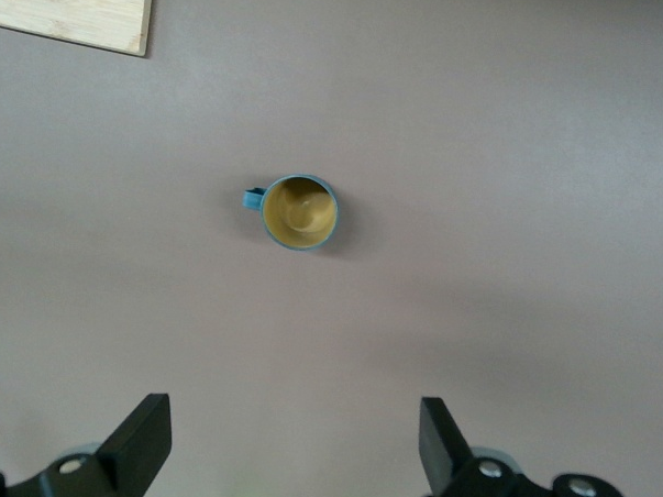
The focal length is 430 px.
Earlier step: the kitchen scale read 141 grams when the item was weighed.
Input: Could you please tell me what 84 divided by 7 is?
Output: 84 divided by 7 is 12.
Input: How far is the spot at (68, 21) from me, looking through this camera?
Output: Approx. 50.0 cm
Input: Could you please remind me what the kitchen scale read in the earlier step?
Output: The kitchen scale read 141 grams.
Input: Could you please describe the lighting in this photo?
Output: Soft and fairly even, with faint shadows.
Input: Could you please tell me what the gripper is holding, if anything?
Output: Nothing; the gripper is empty.
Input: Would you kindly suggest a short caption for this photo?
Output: Blue mug with a yellow interior, seen from above
